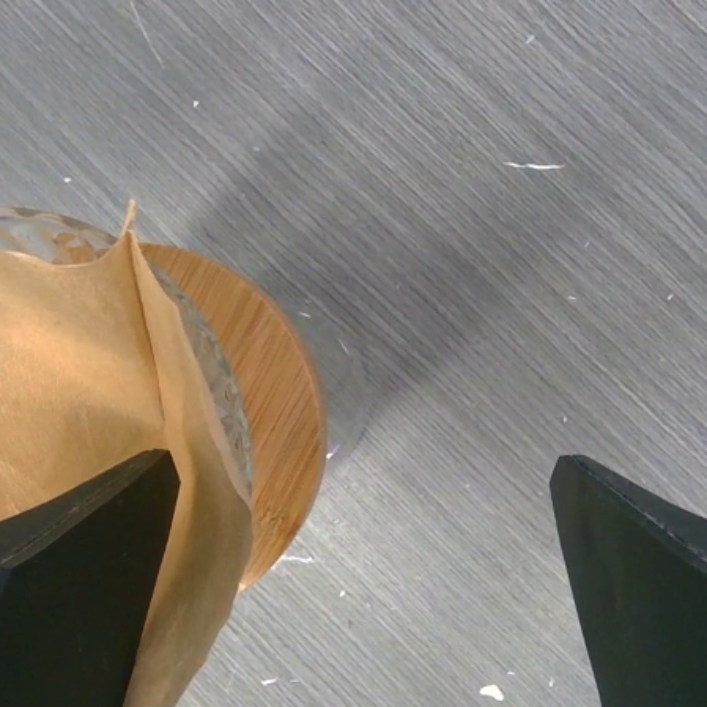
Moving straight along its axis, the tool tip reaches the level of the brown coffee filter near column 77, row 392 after 0.7 cm.
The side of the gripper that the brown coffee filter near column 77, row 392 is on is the left.
